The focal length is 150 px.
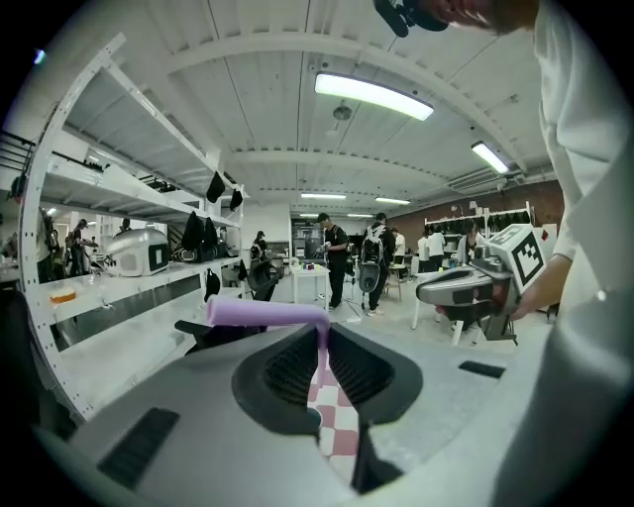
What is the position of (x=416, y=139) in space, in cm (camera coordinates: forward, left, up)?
(180.6, -156.6, 179.3)

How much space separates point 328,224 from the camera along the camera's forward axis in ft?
8.366

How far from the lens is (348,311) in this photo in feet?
7.979

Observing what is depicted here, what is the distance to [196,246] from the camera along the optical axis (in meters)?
0.868

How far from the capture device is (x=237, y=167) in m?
2.557

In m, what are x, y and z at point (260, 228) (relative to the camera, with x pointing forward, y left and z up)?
(4.945, 2.038, 0.777)

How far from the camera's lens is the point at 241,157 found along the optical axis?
88.53 inches

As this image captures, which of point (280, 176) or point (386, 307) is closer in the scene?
point (386, 307)

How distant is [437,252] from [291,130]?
427.1 centimetres

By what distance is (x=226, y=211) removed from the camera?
4.402 metres

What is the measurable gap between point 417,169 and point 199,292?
456.1cm

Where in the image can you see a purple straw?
[265, 313]

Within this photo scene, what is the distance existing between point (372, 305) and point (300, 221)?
3560 millimetres

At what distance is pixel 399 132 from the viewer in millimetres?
1735

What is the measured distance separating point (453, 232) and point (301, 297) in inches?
168.53

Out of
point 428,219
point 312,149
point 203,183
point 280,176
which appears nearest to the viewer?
point 203,183

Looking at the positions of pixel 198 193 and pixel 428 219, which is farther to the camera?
pixel 428 219

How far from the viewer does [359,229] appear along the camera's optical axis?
5.451 metres
